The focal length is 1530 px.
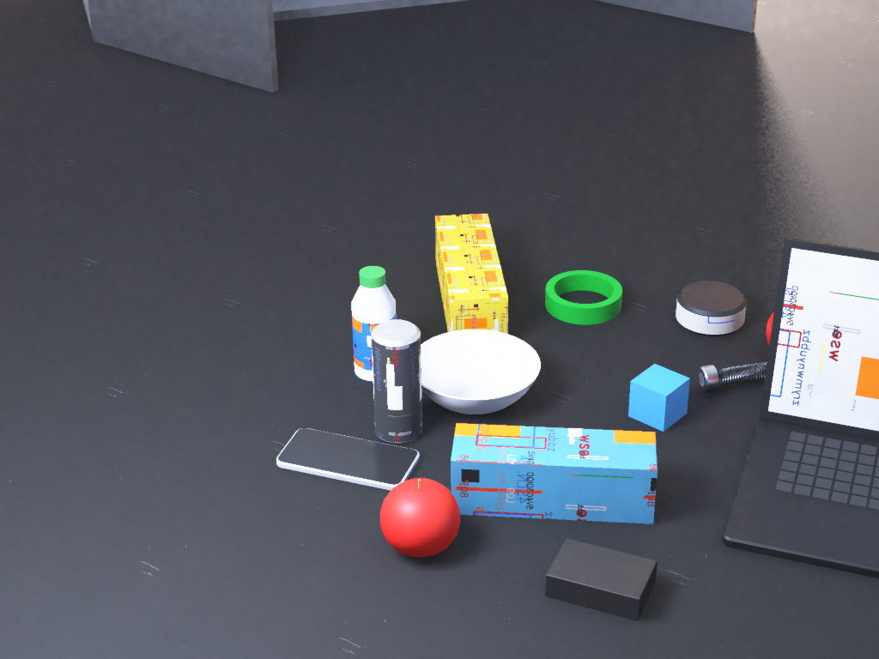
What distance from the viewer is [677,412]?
1719mm

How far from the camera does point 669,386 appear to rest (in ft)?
5.577

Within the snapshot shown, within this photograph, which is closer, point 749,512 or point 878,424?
point 749,512

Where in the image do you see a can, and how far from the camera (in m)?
[397,381], 1.645 m

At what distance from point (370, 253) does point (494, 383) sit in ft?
1.203

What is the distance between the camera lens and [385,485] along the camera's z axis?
1.618 metres

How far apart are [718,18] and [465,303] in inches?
47.51

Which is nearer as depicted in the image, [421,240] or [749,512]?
[749,512]

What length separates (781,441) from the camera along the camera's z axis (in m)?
1.669

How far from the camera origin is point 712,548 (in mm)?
1534

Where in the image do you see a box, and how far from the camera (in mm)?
[601, 579], 1452 mm

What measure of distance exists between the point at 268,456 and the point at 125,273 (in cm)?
47.5

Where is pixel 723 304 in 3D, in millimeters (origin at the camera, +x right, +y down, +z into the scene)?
(349, -31, 1878)

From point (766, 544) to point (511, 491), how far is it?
26.0 cm

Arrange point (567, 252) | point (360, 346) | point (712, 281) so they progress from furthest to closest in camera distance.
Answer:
point (567, 252), point (712, 281), point (360, 346)

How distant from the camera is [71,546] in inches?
60.93

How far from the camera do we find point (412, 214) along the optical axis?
2.172 metres

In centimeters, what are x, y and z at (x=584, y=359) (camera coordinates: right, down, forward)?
(17.4, 3.6, 183.9)

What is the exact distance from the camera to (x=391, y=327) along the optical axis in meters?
1.648
